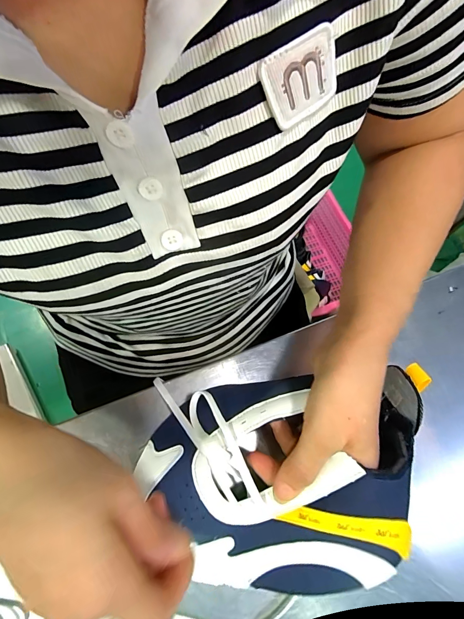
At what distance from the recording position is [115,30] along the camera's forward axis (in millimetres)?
129

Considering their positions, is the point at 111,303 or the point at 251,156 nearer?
the point at 251,156

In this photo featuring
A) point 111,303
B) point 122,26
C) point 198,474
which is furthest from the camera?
point 198,474

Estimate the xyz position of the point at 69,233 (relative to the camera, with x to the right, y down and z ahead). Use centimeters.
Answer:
(-8.0, -3.7, 15.4)

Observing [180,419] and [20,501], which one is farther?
[180,419]

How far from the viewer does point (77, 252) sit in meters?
0.161

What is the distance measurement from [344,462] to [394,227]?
0.176 meters

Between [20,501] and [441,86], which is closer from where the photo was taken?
[20,501]

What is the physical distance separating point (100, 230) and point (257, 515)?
21.8cm

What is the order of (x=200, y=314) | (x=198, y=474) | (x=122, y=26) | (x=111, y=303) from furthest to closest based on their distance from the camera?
(x=200, y=314), (x=198, y=474), (x=111, y=303), (x=122, y=26)

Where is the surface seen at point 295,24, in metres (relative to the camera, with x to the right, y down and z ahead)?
(0.028, -0.124, 0.137)

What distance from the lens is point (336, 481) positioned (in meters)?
0.205

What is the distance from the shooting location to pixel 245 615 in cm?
24.7

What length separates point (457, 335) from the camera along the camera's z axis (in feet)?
1.190

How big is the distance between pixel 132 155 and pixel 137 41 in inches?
1.73

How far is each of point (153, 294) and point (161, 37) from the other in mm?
124

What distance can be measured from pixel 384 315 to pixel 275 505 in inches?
6.09

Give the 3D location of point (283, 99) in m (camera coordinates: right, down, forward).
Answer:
(0.024, -0.100, 0.150)

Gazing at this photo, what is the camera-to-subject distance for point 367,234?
10.01 inches

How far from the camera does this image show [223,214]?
17.0 cm

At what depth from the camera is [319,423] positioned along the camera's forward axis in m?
0.203

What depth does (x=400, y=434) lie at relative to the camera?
0.732 feet

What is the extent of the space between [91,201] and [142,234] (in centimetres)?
2.8
